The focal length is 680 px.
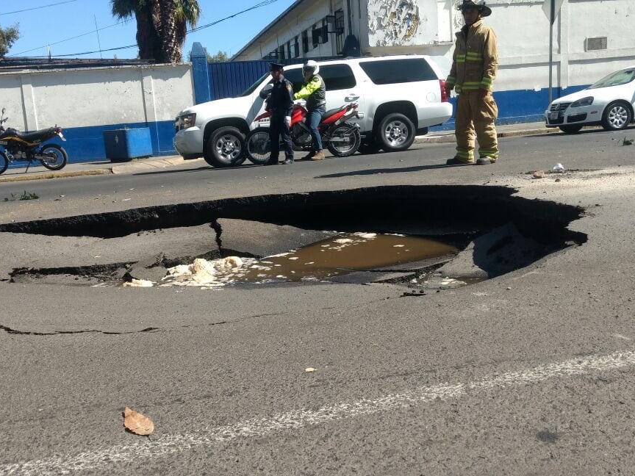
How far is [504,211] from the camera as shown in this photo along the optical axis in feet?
22.7

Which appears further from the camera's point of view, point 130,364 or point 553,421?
point 130,364

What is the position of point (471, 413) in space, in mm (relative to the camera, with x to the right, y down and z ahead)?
(548, 625, 2476)

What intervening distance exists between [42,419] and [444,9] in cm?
2158

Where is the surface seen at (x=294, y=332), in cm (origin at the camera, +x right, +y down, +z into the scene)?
(-12, 48, 346)

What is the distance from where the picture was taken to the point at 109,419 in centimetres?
251

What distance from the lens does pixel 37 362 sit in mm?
3138

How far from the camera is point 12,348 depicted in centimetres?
336

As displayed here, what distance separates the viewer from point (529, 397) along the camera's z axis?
2.58 meters

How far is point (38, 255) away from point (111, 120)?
14.6 meters

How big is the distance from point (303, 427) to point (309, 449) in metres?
0.16

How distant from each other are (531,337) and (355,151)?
10.2 meters

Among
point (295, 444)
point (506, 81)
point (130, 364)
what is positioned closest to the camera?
point (295, 444)

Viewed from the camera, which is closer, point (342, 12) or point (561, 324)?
point (561, 324)

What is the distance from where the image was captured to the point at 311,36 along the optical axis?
99.0 feet

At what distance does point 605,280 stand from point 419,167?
19.5 feet

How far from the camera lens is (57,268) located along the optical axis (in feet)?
18.8

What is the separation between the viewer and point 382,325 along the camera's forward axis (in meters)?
3.50

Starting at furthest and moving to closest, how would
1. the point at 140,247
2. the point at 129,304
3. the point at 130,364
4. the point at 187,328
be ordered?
the point at 140,247 > the point at 129,304 > the point at 187,328 > the point at 130,364

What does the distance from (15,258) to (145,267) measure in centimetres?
114

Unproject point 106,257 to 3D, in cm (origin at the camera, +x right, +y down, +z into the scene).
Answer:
(-189, 17, 601)

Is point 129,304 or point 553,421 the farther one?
point 129,304

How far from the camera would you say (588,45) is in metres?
23.3
